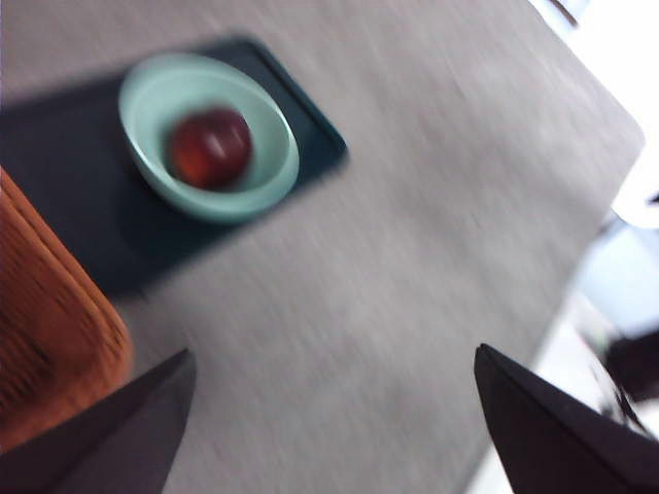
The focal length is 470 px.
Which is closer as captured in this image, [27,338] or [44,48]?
[27,338]

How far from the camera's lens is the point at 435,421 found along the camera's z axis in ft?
1.255

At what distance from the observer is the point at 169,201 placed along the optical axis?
1.191 feet

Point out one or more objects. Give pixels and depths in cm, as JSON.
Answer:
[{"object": "plum", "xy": [210, 149], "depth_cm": 34.2}, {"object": "bowl", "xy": [155, 98], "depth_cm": 35.1}]

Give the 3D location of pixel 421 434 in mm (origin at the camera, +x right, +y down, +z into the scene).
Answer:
(67, 149, 372)

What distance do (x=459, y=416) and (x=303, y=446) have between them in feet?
0.468

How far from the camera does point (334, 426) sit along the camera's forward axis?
0.344m

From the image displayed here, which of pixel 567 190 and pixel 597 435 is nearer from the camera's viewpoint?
pixel 597 435

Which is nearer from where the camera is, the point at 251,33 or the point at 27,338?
the point at 27,338

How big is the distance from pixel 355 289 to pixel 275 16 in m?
0.326

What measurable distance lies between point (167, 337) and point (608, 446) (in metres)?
0.295

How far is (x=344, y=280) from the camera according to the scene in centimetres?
40.5

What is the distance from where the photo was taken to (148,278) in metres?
0.330

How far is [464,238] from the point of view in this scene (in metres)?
0.495

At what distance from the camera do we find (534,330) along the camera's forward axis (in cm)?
47.8

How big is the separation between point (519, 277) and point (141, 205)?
14.99 inches

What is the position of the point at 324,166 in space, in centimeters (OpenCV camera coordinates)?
(-1.2, -7.9, 44.9)

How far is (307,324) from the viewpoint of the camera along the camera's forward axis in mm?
371
